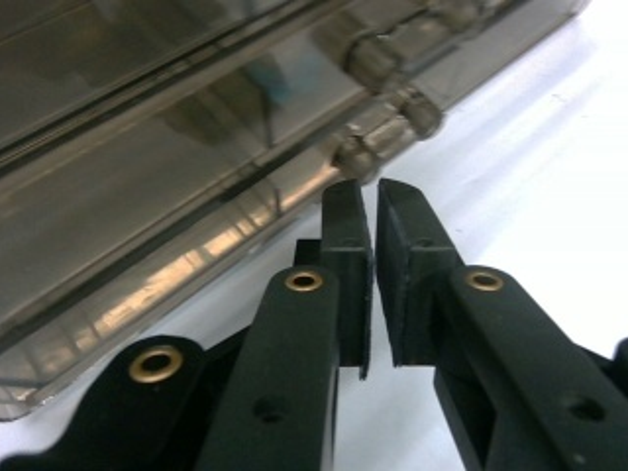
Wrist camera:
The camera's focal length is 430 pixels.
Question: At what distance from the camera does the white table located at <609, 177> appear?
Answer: 14.3cm

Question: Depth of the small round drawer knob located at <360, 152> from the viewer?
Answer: 10.9cm

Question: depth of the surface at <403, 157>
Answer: 14.3cm

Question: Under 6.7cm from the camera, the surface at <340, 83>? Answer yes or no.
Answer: No

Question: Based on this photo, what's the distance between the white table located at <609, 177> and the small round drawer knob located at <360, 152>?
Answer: 9.8cm

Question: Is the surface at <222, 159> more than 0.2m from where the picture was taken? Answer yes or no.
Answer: No

